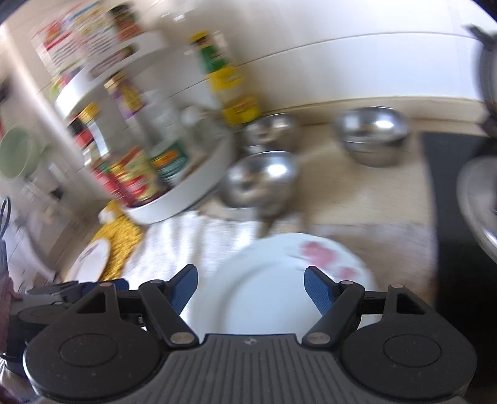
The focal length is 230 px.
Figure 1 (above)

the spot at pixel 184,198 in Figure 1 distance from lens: 0.389m
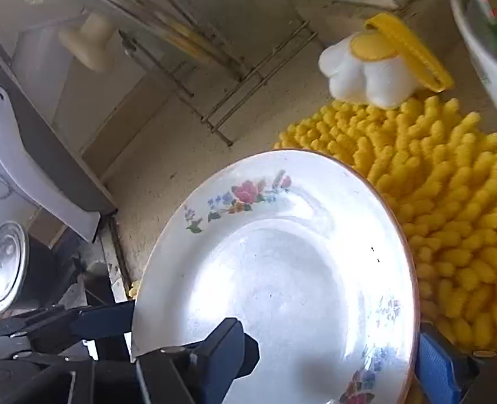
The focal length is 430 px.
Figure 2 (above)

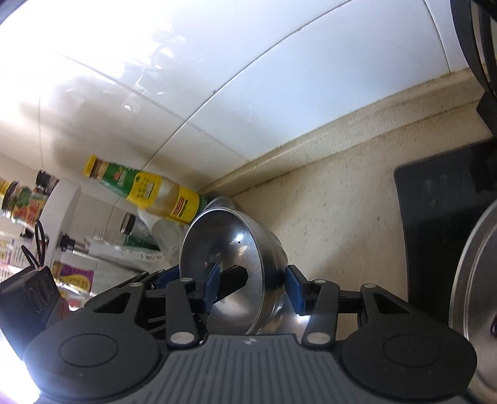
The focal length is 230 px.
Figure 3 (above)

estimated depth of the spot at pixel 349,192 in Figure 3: 0.264m
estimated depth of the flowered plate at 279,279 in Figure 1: 0.224m
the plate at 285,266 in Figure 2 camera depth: 0.182m
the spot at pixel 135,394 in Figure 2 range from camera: 0.084m
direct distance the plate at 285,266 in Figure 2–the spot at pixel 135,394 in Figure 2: 0.107m
